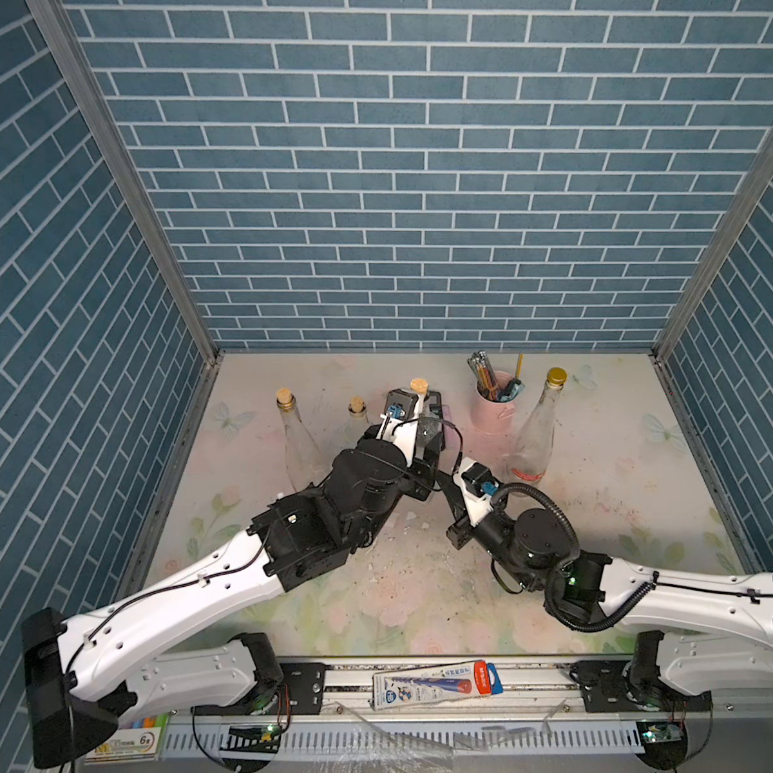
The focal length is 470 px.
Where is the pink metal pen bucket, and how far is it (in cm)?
(491, 418), 101.4 cm
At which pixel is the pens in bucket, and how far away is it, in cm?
(487, 386), 101.0 cm
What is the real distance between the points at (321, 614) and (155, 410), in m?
0.561
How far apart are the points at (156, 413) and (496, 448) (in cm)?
74.7
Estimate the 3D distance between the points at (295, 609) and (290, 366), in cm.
59.8
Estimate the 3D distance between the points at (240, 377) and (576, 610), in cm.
93.9
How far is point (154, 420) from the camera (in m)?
1.028
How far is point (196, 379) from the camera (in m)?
1.229
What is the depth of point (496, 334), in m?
1.235
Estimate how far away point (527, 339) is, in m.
1.250
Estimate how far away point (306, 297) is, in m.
1.140
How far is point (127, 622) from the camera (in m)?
0.419
